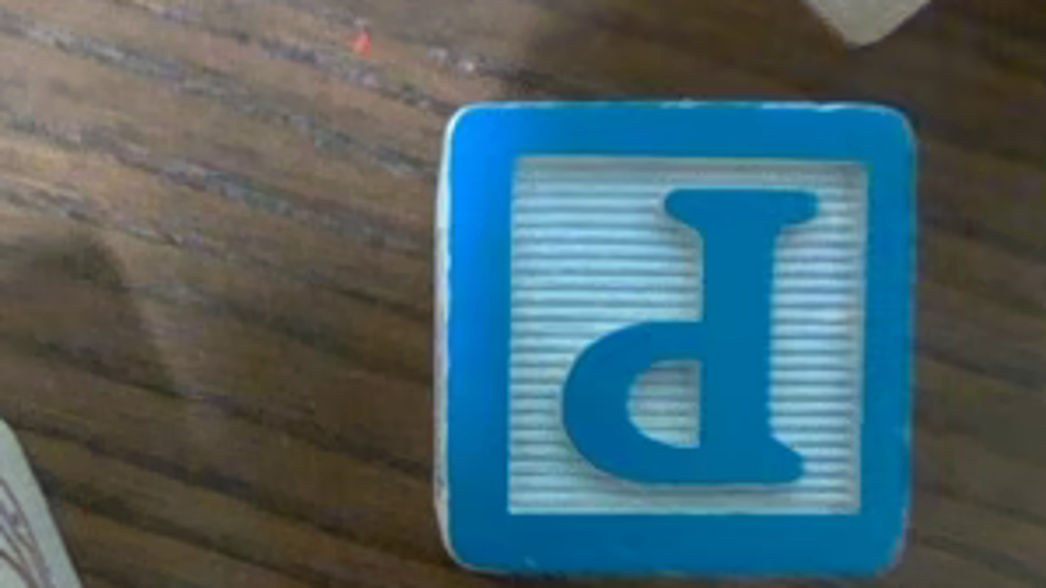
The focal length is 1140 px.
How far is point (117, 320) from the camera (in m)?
0.10
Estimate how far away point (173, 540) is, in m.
0.10
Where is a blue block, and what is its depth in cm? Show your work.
Position in the image: (680, 236)
Endpoints: (442, 339), (911, 339)
Size in pixels = 911 - 442 = 469 px
Actual size: about 3.0 cm
Distance = focal length * actual size / size in pixels = 1140 * 3.0 / 469 = 7.3 cm
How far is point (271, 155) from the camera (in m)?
0.10
